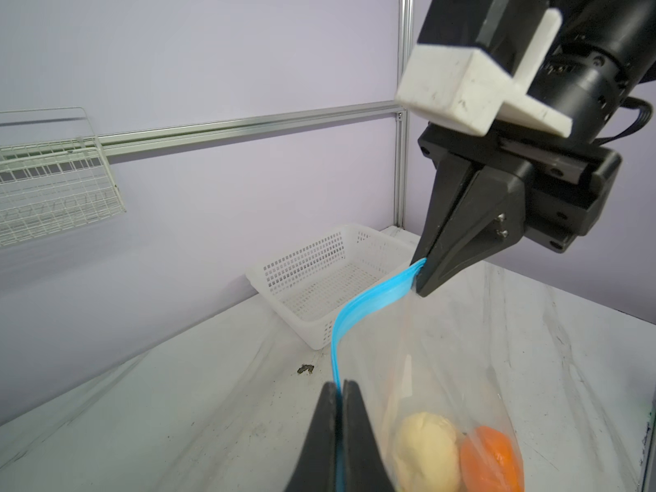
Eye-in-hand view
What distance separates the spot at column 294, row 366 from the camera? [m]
0.538 metres

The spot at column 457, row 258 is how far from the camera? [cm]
16.8 centimetres

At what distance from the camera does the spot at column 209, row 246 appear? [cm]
65.5 centimetres

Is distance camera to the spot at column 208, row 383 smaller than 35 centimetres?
nope

